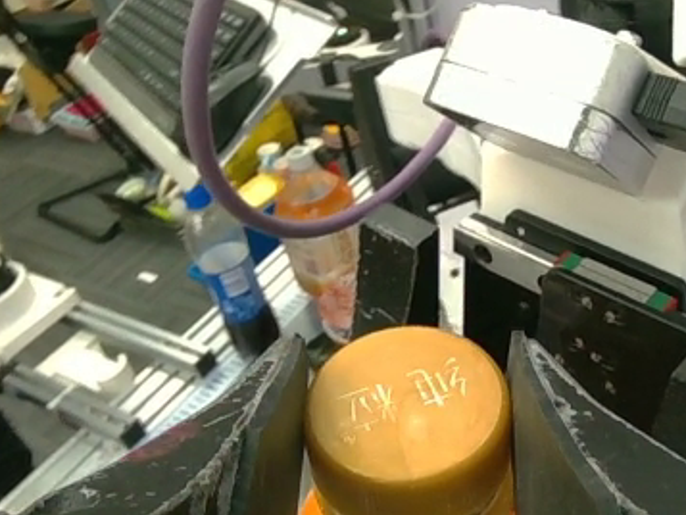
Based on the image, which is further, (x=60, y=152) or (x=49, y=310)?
(x=60, y=152)

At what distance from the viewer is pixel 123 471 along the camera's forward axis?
3.41 inches

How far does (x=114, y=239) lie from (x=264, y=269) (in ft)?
5.887

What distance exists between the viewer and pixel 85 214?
2935 millimetres

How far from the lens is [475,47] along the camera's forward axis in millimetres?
148

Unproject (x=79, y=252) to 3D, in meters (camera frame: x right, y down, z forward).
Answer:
(-0.908, -0.017, 2.740)

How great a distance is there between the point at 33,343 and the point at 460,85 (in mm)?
1030

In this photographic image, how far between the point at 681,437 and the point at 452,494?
0.053m

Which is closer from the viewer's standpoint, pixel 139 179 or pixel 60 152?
pixel 139 179

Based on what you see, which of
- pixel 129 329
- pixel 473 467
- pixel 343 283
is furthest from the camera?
pixel 129 329

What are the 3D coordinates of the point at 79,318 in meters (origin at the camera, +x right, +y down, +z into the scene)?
(-0.353, 0.082, 1.066)

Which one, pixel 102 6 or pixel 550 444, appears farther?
pixel 102 6

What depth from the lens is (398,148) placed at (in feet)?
1.677

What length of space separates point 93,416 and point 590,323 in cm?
82.8

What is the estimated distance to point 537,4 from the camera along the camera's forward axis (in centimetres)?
70.1

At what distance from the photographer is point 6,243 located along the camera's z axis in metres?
2.931

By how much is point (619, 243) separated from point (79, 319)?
0.988 m

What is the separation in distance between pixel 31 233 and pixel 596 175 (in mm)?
3034

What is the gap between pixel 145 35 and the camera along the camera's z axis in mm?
860

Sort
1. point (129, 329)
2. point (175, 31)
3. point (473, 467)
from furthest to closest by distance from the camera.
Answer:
point (129, 329) → point (175, 31) → point (473, 467)

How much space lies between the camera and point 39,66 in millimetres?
2745

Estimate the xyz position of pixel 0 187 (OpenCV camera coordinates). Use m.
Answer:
(-1.422, -0.295, 3.324)

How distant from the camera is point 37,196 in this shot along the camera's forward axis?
3.176 meters
